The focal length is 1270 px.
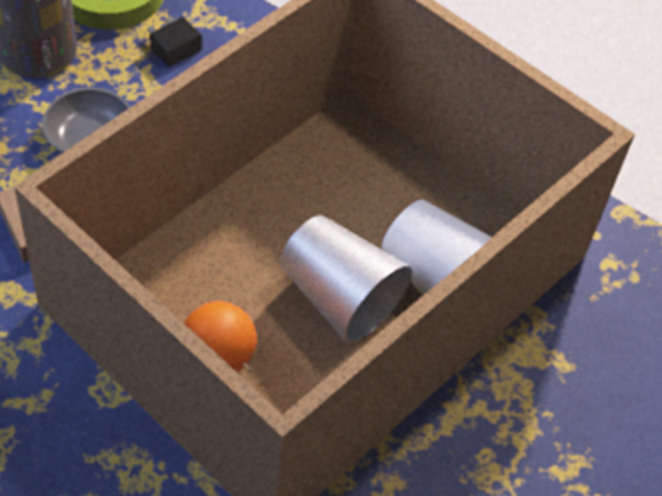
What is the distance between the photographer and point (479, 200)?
1.22 metres

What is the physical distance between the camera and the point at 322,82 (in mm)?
1237

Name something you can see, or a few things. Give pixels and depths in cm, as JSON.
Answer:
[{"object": "cup", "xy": [344, 276], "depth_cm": 106.3}]

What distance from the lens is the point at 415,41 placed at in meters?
1.17

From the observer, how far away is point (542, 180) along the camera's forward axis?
115.2 centimetres

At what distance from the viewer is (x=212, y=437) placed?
0.97 meters

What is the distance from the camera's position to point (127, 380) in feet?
3.44

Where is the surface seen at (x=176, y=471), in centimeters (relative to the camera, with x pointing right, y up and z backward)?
(-12.6, -18.3, -103.1)

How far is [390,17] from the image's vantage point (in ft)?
3.84

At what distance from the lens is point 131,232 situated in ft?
3.73

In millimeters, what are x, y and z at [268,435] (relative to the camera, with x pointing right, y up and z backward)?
(-44, -132, -887)
